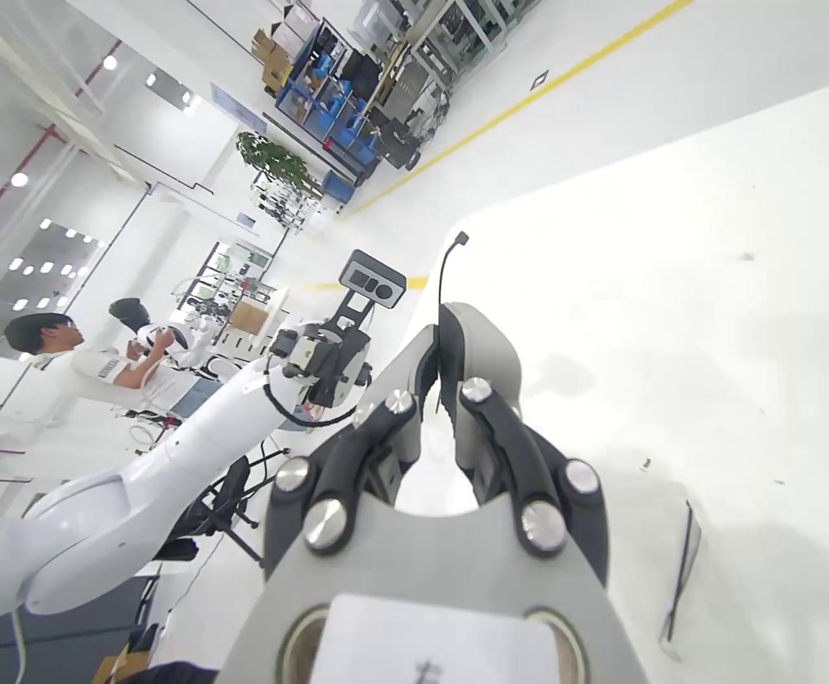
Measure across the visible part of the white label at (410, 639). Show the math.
Physical size ≈ 3.7 cm
Edge pixels: (321, 639), (556, 639)
Size in pixels = 556 − 321 = 235 px
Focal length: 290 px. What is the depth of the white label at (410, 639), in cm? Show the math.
Distance = focal length × physical size / size in pixels = 290 × 3.7 / 235 = 4.6 cm
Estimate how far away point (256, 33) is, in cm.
363.8
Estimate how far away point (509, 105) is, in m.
2.35
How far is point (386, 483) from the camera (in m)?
0.08
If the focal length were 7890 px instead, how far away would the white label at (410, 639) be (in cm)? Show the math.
Distance = focal length × physical size / size in pixels = 7890 × 3.7 / 235 = 124.2 cm
